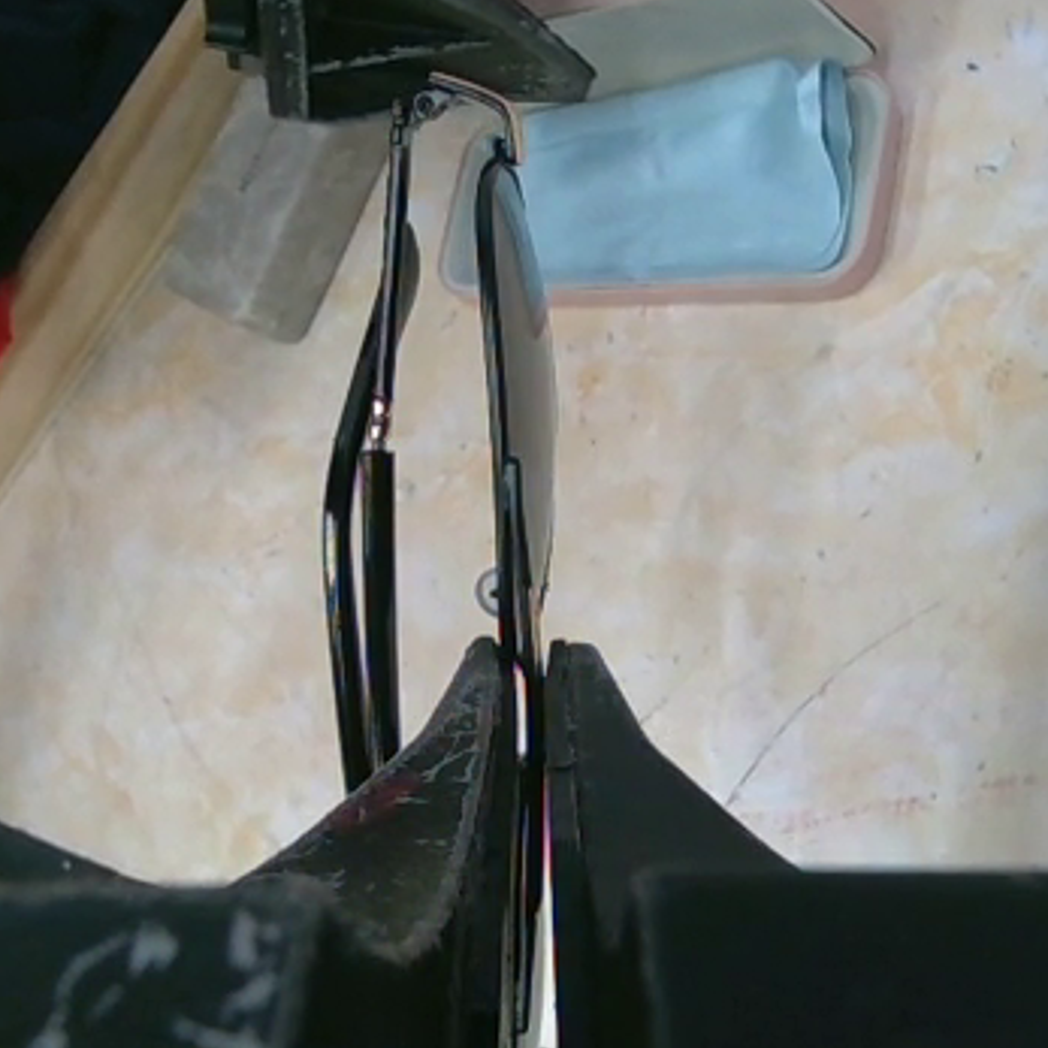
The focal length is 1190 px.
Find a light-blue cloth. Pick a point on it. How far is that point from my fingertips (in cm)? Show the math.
Where the fingertips would meet: pixel (547, 660), depth ≈ 14.9 cm
Light-blue cloth: pixel (714, 179), depth ≈ 37.9 cm
Forward = object depth − fingertip depth = 37.9 − 14.9 = 23.0 cm
Right of the fingertips ≈ 4.8 cm
Down from the fingertips ≈ -12.3 cm
Total distance = √(forward² + right² + down²) = √(23.0² + 4.8² + (-12.3)²) = 26.5 cm
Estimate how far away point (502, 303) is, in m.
0.142
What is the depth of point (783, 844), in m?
0.325
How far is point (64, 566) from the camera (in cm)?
54.2
